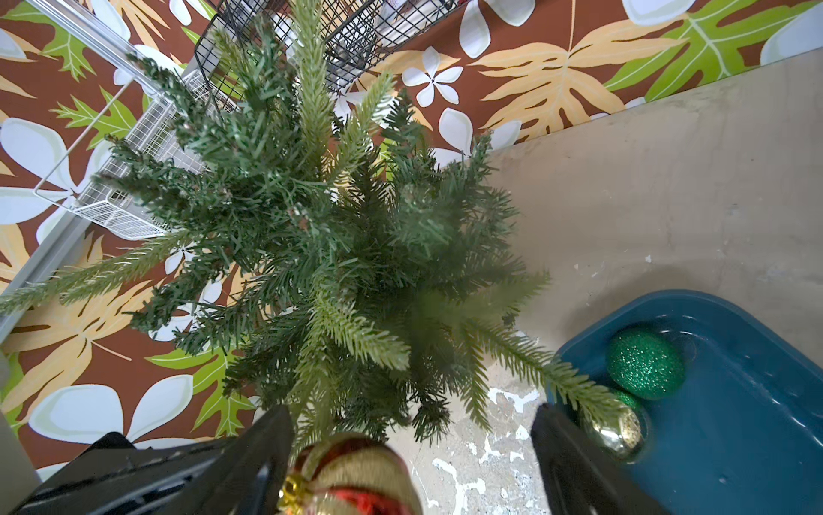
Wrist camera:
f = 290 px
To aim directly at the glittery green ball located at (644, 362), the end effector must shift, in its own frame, down.
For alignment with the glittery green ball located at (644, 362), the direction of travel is right.
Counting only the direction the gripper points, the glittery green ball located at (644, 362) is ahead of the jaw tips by 0.122 m.
